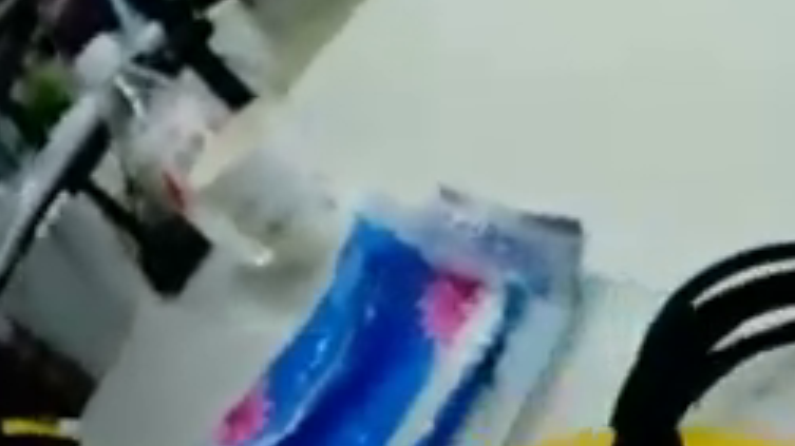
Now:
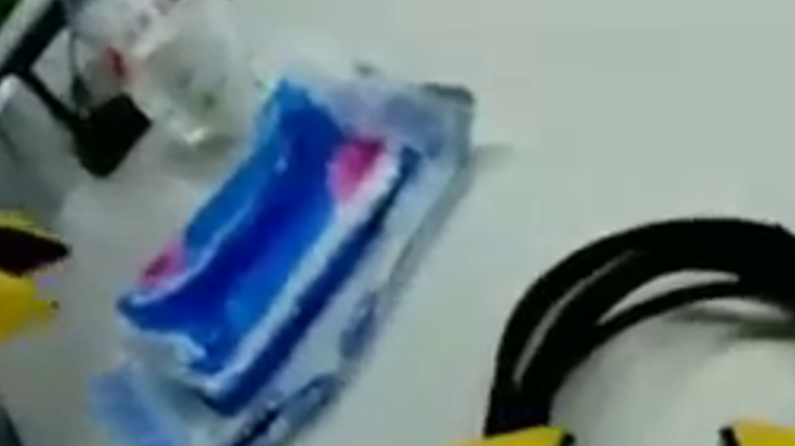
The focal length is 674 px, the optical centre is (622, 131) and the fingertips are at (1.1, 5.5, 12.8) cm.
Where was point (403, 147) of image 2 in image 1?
[506, 283]
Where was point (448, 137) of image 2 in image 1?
[556, 272]
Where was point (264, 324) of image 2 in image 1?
out of view
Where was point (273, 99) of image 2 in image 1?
[354, 238]
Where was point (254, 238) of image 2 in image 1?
[348, 390]
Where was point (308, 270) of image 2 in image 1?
[414, 425]
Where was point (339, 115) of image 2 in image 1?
[429, 252]
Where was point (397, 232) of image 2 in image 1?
[510, 382]
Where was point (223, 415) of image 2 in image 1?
out of view
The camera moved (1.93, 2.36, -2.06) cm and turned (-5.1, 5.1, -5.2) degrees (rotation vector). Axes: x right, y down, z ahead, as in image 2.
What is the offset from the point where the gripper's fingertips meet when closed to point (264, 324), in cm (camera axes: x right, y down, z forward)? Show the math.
Match in image 1: out of view, so can't triangulate
Depth by eye ≈ 21.7 cm
Right of the camera ≈ -13.3 cm
Down from the camera ≈ 7.2 cm
Offset = (right, down, depth) - fingertips = (-13.3, 7.2, 21.7) - (1.1, 5.5, 12.8) = (-14.4, 1.7, 8.9) cm
Would the fingertips close on that exact spot? no
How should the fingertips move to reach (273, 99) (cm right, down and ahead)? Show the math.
Match in image 1: (354, 238)
Lens distortion: too large to triangulate
Depth by eye ≈ 25.7 cm
Right of the camera ≈ -14.7 cm
Down from the camera ≈ -1.4 cm
Offset = (right, down, depth) - fingertips = (-14.7, -1.4, 25.7) - (1.1, 5.5, 12.8) = (-15.8, -6.9, 12.9) cm
Would the fingertips close on that exact spot? no
